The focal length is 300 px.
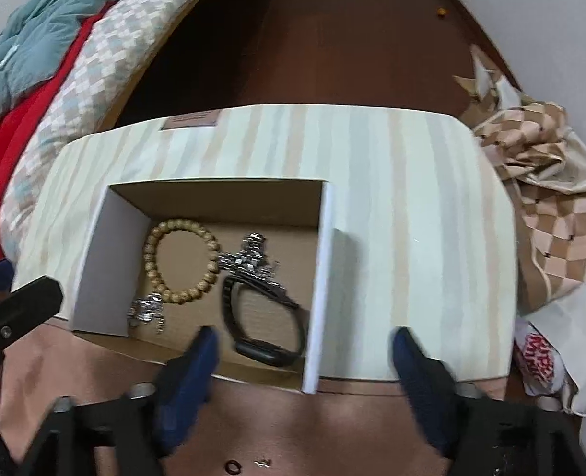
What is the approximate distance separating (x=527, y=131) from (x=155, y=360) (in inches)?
25.07

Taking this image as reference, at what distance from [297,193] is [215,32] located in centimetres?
140.1

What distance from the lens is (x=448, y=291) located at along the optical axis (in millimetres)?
200

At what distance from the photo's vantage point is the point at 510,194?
0.428 m

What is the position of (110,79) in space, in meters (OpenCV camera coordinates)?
(-0.344, -0.301, 0.418)

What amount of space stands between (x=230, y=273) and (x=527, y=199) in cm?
61.3

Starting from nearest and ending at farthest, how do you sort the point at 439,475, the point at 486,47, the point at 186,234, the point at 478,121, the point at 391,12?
the point at 439,475 < the point at 186,234 < the point at 478,121 < the point at 486,47 < the point at 391,12

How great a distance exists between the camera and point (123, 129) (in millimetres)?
323

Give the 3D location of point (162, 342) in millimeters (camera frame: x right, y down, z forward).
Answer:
(-110, 86, 219)

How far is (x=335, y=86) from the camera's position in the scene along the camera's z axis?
88.7 centimetres

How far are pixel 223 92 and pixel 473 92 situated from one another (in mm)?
803

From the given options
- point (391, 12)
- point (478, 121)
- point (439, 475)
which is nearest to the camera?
point (439, 475)

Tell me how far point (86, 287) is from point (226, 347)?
4.68 inches

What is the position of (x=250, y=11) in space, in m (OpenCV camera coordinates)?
(-0.229, -1.169, 1.180)

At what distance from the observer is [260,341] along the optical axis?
0.652 ft

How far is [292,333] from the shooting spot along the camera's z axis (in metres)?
0.208

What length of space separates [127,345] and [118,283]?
0.186ft

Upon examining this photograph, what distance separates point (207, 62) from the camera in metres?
1.040

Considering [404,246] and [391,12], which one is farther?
[391,12]

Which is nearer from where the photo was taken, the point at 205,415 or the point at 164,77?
the point at 205,415

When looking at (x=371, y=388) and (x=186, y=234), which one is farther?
(x=186, y=234)

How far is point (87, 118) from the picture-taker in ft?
1.300

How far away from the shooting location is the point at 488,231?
8.27 inches
